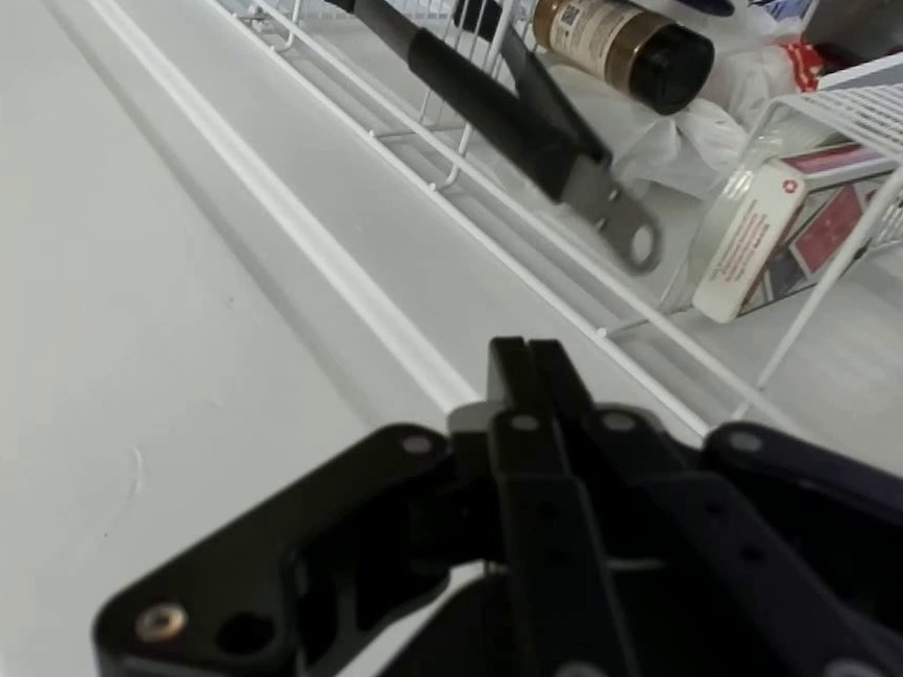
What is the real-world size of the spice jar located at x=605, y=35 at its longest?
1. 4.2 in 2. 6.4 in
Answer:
1
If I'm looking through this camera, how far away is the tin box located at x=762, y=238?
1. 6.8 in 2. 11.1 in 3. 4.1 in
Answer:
2
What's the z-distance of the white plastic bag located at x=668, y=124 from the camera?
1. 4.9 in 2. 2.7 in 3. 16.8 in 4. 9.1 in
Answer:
3
